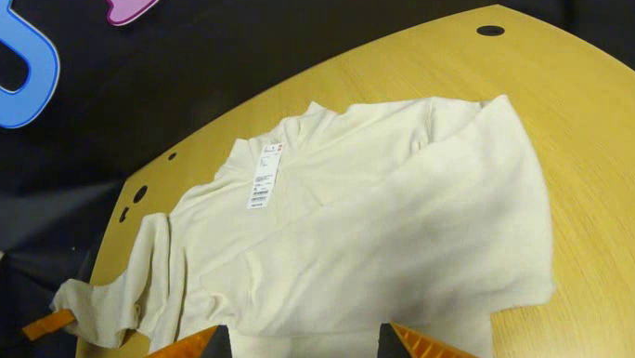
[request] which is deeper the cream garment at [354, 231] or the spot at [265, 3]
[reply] The spot at [265, 3]
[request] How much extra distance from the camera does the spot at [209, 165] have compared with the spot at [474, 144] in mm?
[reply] 272 millimeters
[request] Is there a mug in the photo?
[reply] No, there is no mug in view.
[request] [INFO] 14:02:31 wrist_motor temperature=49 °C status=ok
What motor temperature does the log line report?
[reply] 49 °C
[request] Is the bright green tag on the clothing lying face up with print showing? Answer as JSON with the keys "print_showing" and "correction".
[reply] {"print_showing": true, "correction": "The tag is white, not bright green."}
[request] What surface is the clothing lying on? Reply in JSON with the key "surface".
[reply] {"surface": "a yellowish wooden table"}
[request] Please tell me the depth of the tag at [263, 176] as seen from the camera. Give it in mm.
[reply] 416 millimeters
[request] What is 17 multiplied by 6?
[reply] It is 102.
